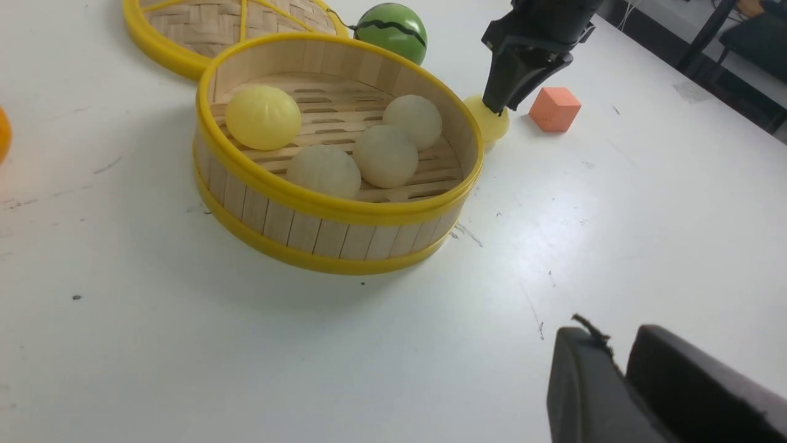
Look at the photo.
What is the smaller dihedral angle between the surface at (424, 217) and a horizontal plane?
about 88°
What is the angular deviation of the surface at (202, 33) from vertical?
about 75°
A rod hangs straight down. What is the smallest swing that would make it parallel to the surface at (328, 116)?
about 87°
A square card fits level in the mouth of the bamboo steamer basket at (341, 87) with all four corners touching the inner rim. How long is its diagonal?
about 21.0 cm
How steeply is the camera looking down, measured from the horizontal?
about 42°
